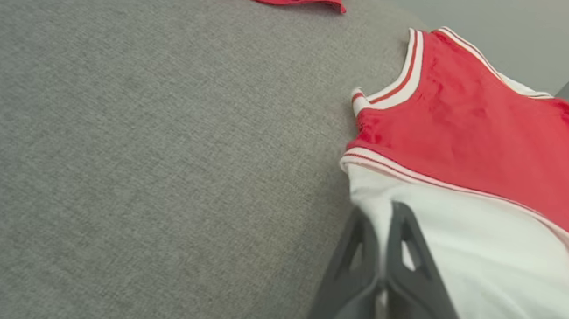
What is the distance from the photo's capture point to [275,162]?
0.691 ft

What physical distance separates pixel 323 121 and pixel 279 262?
93 mm

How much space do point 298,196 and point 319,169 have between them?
0.88 inches

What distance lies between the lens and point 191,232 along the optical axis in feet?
0.58

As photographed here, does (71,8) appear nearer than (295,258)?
No

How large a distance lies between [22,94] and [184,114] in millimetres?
61

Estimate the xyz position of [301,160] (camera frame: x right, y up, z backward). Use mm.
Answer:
(9, 0, -218)

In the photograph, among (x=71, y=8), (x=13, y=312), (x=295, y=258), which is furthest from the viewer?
(x=71, y=8)

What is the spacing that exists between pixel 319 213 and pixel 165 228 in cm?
6.8

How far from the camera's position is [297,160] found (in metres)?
0.22

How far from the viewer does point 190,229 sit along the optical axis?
0.18m

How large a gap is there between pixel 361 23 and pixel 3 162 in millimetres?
259

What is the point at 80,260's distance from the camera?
16.0 centimetres

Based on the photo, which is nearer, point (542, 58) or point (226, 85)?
point (226, 85)

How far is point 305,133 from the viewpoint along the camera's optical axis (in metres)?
0.23

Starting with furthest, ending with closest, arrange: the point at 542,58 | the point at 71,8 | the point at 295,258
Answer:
the point at 542,58 > the point at 71,8 > the point at 295,258

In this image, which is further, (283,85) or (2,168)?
(283,85)

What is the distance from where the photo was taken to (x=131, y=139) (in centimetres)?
19.4

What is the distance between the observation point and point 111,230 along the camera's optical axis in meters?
0.17

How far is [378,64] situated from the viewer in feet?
1.01

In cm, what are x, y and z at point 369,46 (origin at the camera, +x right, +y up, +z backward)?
(6.4, 8.4, -31.9)

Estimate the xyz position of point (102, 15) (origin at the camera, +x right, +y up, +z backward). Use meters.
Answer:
(-0.088, 0.071, -0.235)

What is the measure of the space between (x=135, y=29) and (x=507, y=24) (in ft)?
2.22
